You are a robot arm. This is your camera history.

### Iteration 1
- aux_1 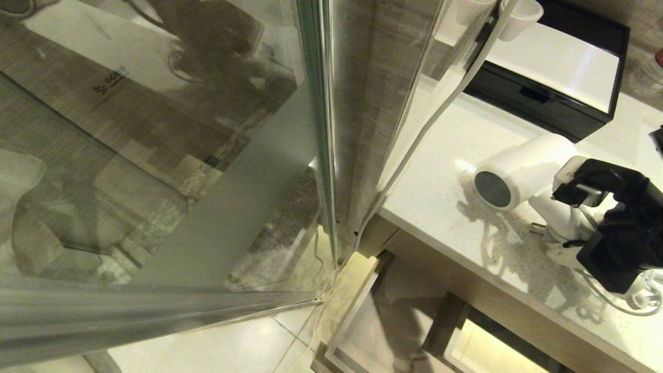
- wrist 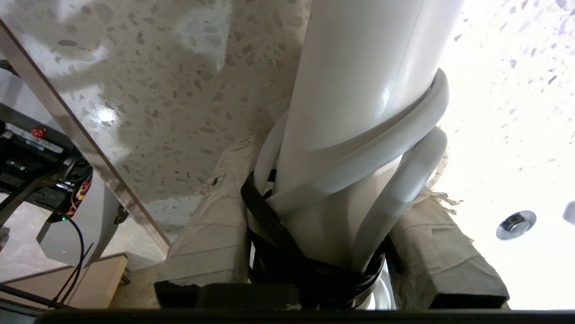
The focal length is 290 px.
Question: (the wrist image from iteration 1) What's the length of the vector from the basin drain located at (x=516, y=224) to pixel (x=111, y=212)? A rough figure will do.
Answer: 101 cm


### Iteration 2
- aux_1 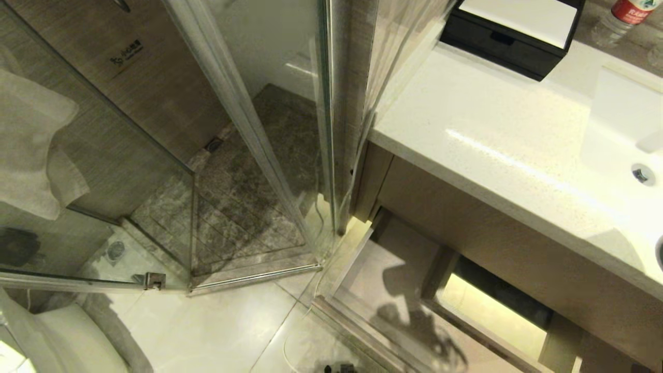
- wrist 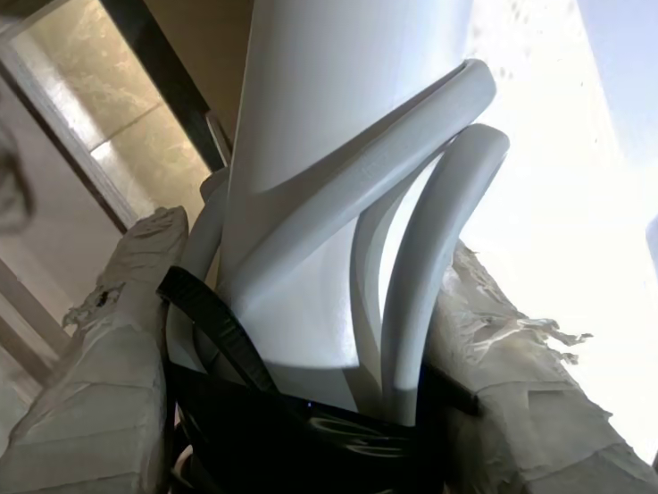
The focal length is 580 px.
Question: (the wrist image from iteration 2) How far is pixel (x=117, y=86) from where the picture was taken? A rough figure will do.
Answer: 74 cm

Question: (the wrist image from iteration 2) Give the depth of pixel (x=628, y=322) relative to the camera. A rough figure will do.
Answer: 39 cm

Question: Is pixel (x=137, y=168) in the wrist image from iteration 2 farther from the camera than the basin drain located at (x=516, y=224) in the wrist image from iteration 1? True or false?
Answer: True

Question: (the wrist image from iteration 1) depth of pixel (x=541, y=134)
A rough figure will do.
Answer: 31 cm

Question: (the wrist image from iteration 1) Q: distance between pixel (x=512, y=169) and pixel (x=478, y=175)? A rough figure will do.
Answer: 4 cm

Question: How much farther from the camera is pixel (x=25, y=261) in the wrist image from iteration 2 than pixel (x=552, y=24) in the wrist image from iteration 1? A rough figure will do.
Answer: 47 cm

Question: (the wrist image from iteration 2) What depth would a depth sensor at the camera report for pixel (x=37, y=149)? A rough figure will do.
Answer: 68 cm

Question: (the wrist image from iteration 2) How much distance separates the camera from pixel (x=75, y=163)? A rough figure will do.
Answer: 71 cm

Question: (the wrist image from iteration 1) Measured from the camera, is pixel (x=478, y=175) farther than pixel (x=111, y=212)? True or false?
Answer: False

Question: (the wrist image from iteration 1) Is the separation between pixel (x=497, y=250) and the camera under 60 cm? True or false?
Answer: True

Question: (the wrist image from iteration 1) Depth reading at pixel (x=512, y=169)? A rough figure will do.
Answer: 33 cm

